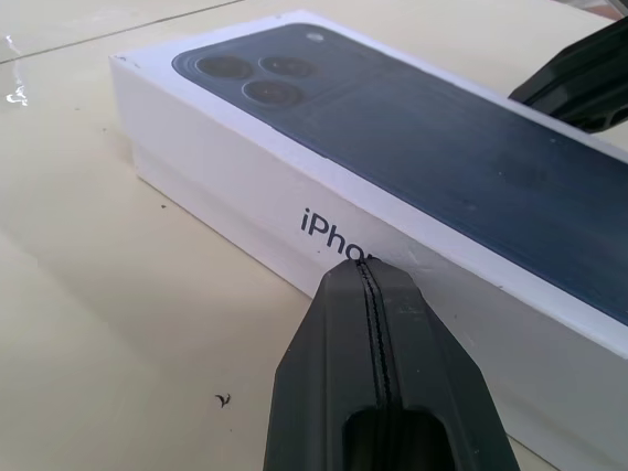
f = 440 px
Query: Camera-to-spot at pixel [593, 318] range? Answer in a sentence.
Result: The depth at the spot at pixel [593, 318] is 3.2 inches.
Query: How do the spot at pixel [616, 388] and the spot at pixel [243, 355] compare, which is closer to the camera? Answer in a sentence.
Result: Of the spot at pixel [616, 388] and the spot at pixel [243, 355], nearest the camera position is the spot at pixel [616, 388].
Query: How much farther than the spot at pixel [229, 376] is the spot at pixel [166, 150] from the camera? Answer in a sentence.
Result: Along the optical axis, the spot at pixel [166, 150] is offset behind the spot at pixel [229, 376] by 1.0 inches.
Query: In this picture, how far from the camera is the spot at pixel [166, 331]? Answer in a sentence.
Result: The spot at pixel [166, 331] is at a depth of 4.4 inches.
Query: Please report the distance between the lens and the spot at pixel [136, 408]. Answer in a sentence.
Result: In camera coordinates, the spot at pixel [136, 408] has a depth of 3.8 inches.
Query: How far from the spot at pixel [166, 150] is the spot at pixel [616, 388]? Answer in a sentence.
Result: The distance separating the spot at pixel [616, 388] and the spot at pixel [166, 150] is roughly 4.9 inches.
